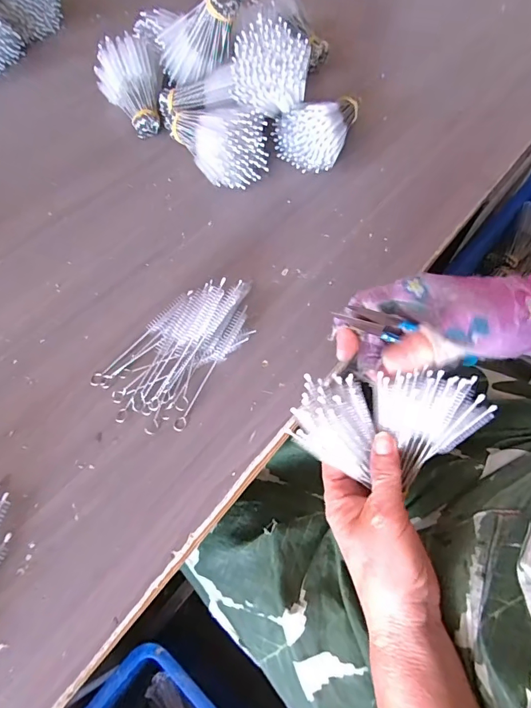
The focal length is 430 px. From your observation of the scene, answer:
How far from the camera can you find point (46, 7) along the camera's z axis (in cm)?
58.7

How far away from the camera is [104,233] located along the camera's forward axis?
0.427 m

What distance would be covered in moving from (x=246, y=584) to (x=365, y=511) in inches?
5.70

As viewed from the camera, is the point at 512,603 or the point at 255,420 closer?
the point at 512,603

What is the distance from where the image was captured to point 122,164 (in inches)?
19.12

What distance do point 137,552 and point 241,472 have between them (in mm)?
87

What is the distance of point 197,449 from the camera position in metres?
0.326

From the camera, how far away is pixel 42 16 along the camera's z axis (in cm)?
58.7

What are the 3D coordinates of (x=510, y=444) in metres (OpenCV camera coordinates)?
(0.224, 0.082, 0.392)

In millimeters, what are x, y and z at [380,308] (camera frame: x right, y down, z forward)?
(79, -32, 293)

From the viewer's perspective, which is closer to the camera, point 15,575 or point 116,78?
point 15,575

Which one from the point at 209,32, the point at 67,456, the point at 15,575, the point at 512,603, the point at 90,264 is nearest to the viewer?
the point at 512,603

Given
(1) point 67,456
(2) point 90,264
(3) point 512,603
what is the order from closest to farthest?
(3) point 512,603
(1) point 67,456
(2) point 90,264

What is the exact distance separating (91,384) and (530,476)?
1.135ft

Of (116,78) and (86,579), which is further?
(116,78)

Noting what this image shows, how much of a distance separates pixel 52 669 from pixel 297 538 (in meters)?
0.192

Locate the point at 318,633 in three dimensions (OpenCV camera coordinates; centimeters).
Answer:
(4.1, 21.5, 33.6)

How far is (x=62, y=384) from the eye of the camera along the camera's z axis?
1.135 ft

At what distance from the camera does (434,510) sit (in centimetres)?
36.4

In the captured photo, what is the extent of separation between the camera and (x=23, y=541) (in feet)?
0.960

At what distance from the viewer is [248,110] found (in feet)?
1.359

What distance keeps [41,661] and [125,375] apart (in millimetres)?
190

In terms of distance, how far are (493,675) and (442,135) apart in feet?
1.736
